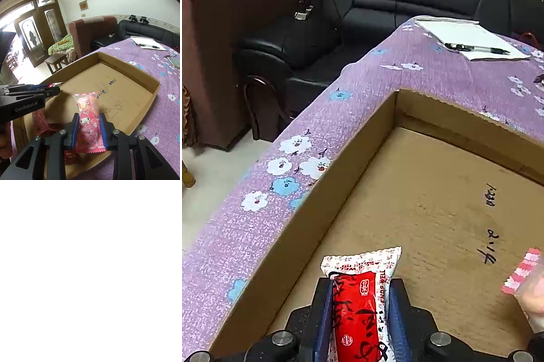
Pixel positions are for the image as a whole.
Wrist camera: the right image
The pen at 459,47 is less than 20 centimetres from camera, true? No
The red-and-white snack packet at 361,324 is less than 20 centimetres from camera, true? Yes
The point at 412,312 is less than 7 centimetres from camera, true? No
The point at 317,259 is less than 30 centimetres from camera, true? Yes
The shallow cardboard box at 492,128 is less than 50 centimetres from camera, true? Yes
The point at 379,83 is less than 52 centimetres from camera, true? Yes
